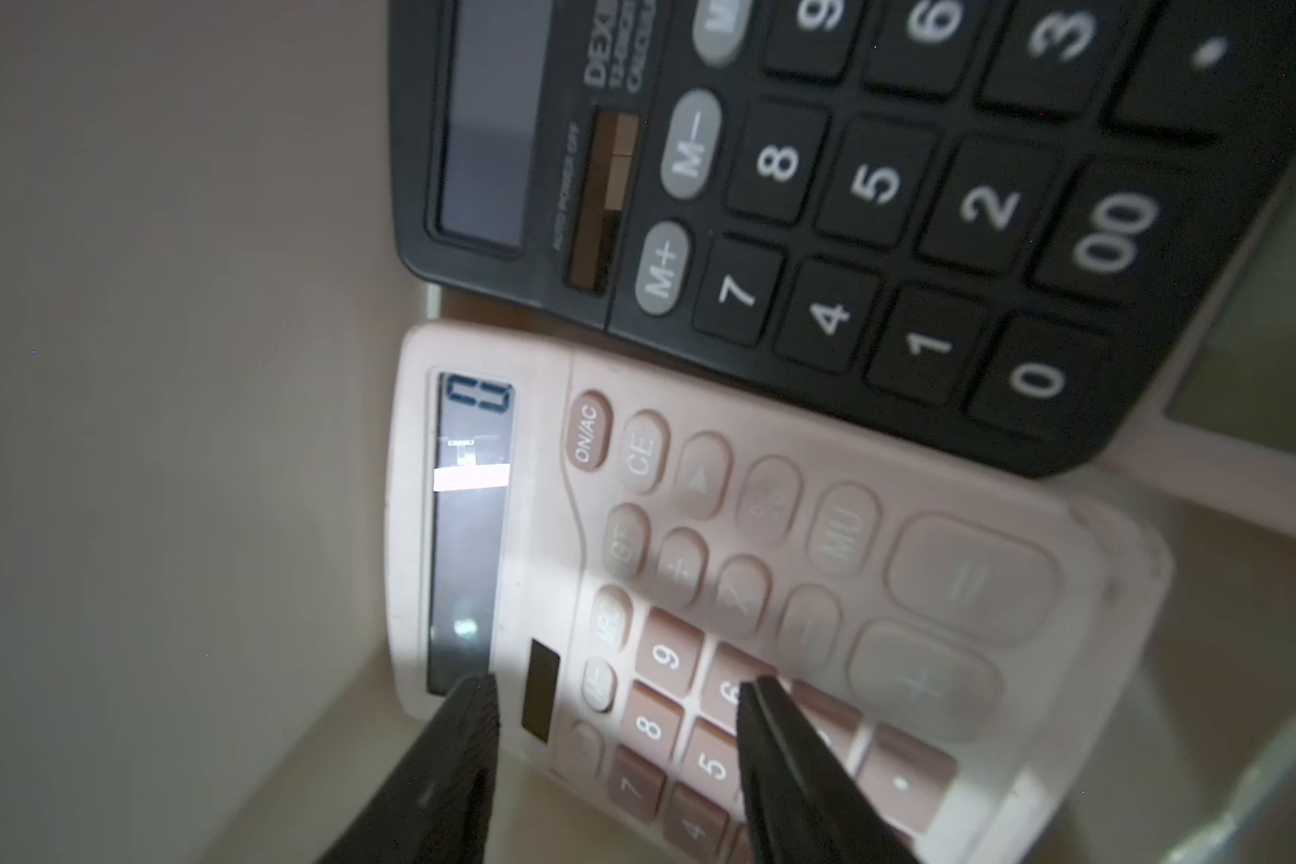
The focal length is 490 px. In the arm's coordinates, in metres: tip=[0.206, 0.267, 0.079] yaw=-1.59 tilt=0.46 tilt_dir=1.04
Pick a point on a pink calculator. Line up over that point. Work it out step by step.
Pink calculator: pixel (653, 537)
Going straight down, the gripper lands at: (661, 648)
Gap right in the image ≈ -0.002 m
Gap up in the image ≈ 0.026 m
Image right, in the arm's axes = (cos(yaw), sin(yaw)) = (cos(-1.59), sin(-1.59)) = (-0.019, -1.000)
Image up, in the arm's axes = (-sin(yaw), cos(yaw)) = (1.000, -0.019)
Move = gap right × image right + gap up × image up = -0.002 × (-0.019, -1.000) + 0.026 × (1.000, -0.019) = (0.026, 0.002) m
Target = tip + move = (0.206, 0.267) + (0.026, 0.002) = (0.232, 0.269) m
Distance to move = √(0.026² + 0.002²) = 0.026 m
Already lined up (within 0.02 m)? 0.026 ≥ 0.02, so no
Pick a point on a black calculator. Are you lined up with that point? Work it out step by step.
Black calculator: pixel (918, 209)
Going straight down, the gripper lands at: (661, 648)
Gap right in the image ≈ 0.040 m
Gap up in the image ≈ 0.086 m
Image right, in the arm's axes = (cos(yaw), sin(yaw)) = (cos(-1.59), sin(-1.59)) = (-0.019, -1.000)
Image up, in the arm's axes = (-sin(yaw), cos(yaw)) = (1.000, -0.019)
Move = gap right × image right + gap up × image up = 0.040 × (-0.019, -1.000) + 0.086 × (1.000, -0.019) = (0.085, -0.042) m
Target = tip + move = (0.206, 0.267) + (0.085, -0.042) = (0.291, 0.225) m
Distance to move = √(0.085² + (-0.042)²) = 0.095 m
Lined up (within 0.02 m)? 0.095 ≥ 0.02, so no
